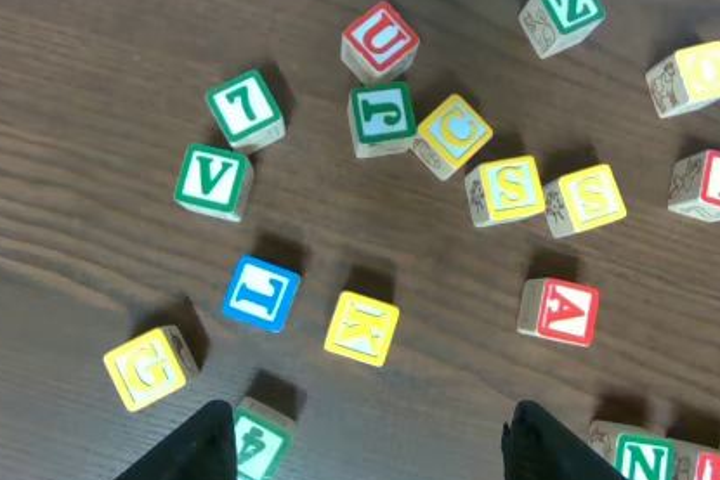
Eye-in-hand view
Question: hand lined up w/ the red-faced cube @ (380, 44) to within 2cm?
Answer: nope

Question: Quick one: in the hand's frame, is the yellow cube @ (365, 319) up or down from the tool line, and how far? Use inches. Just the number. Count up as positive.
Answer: -3.4

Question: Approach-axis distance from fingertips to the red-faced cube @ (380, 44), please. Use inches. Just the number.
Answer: 9.2

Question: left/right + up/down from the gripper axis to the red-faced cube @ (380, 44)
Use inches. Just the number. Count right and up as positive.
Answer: (0.3, 1.3)

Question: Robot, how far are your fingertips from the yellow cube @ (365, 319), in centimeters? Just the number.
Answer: 17.9

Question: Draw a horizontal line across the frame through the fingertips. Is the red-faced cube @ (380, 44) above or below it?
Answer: above

